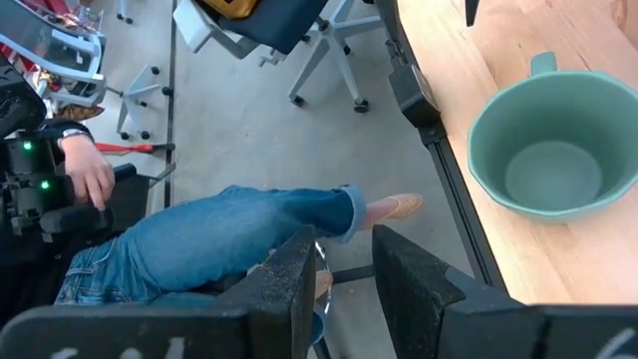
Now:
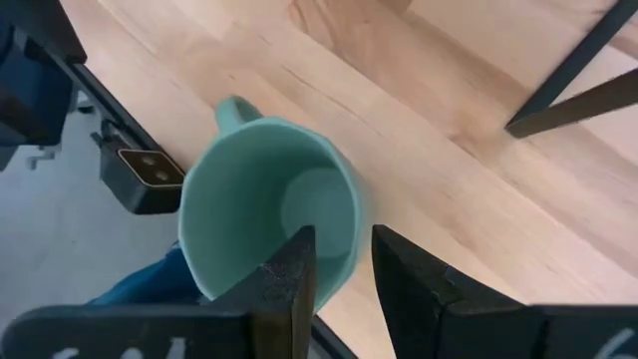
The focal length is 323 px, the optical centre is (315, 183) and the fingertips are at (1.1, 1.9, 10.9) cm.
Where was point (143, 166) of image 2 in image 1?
[421, 81]
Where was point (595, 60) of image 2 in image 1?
out of view
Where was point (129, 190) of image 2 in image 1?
[407, 94]
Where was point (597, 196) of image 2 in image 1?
out of view
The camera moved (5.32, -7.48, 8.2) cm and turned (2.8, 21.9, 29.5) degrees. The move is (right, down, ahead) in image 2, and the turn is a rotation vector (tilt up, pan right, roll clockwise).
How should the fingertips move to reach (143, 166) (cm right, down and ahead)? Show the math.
In image 1: (421, 81)
Lens distortion: small
With the camera's turn undone = (421, 81) rotated by (-2.8, -21.9, -29.5) degrees = (241, 93)
Shift in x = 241 - 143 = 98 px
Pixels from centre = 241 - 315 = -74 px
Depth = (focal length * move right - pixels from centre * move ahead) / shift = (323 * 5.32 - (-74) * 8.2) / 98 = (1718.36 - (-606.8)) / 98 = 2325.16 / 98 = 23.7 cm
Right of the camera = (x - centre x) * depth / focal length = (143 - 315) * 23.7 / 323 = -12.6 cm
Down from the camera = (y - centre y) * depth / focal length = (166 - 183) * 23.7 / 323 = -1.2 cm
From the fingertips = (right, down, depth) - fingertips = (-12.6, -1.2, 23.7) - (1.1, 1.9, 10.9) = (-13.7, -3.1, 12.8) cm
If I closed now, would that point be between the fingertips? no
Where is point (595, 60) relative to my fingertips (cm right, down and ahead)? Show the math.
In image 1: out of view, so can't triangulate
Depth ~ 17.4 cm
Right of the camera ~ 15.3 cm
Down from the camera ~ -6.7 cm
From the fingertips = (right, down, depth) - fingertips = (15.3, -6.7, 17.4) - (1.1, 1.9, 10.9) = (14.2, -8.6, 6.5) cm
If I closed now, would that point be between the fingertips? no
